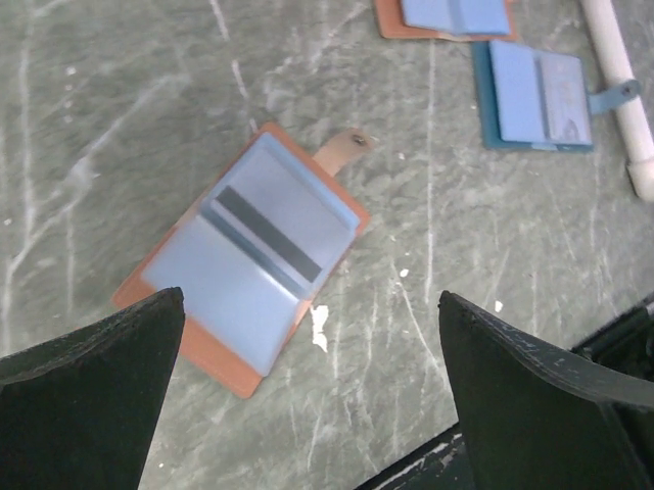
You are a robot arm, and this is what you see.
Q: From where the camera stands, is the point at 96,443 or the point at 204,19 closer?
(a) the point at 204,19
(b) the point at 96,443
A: b
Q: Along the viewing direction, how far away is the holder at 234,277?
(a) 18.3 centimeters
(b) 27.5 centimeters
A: b
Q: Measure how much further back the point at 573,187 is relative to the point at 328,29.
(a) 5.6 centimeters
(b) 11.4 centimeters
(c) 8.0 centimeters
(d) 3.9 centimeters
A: b
